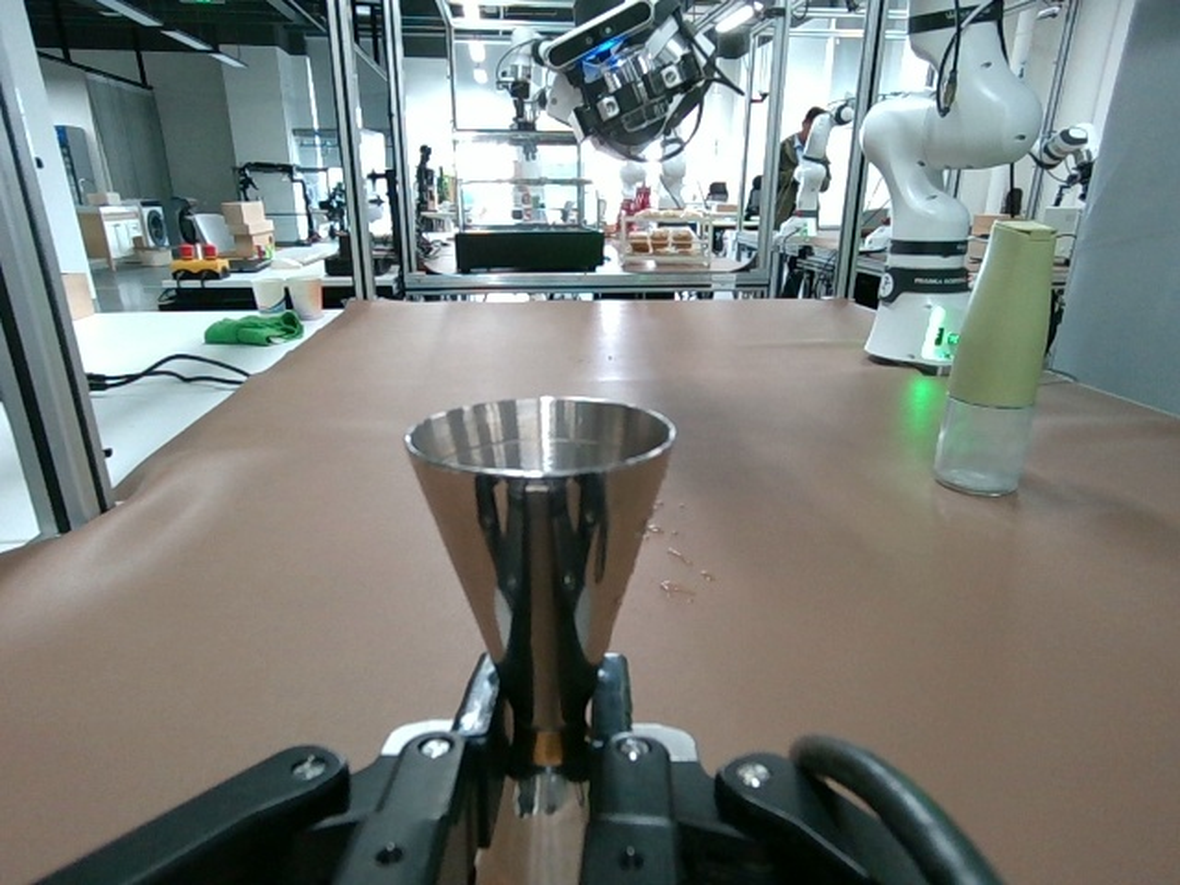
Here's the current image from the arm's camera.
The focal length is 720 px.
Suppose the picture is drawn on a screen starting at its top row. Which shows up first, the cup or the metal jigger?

the cup

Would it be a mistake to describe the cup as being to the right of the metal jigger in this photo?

yes

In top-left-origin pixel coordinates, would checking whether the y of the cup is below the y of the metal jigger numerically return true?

yes

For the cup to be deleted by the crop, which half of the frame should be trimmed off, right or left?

left

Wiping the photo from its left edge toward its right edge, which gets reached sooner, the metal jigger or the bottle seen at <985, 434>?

the metal jigger

